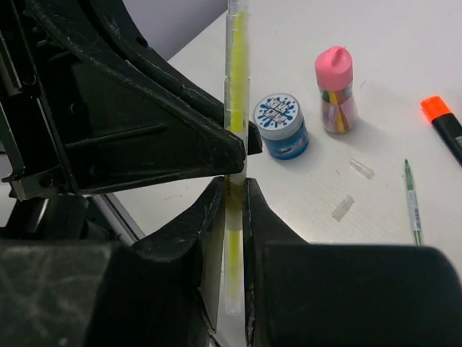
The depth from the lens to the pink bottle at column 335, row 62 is 361 mm.
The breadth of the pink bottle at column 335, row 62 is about 38 mm.
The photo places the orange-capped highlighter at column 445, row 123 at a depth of 401 mm.
